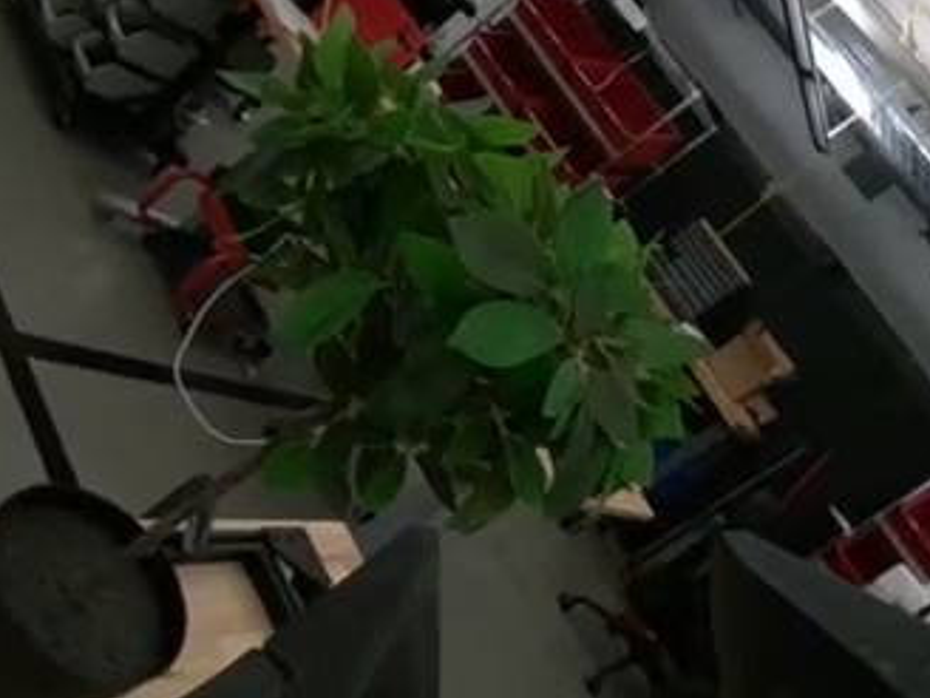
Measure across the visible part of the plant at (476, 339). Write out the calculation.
Physical size: about 17.4 cm
Edges: (447, 99), (498, 519)
Size in pixels = sqrt((498 - 447)^2 + (519 - 99)^2) = 423 px
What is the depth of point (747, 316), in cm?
477.6
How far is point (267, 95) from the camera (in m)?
0.38
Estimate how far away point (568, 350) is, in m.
0.35
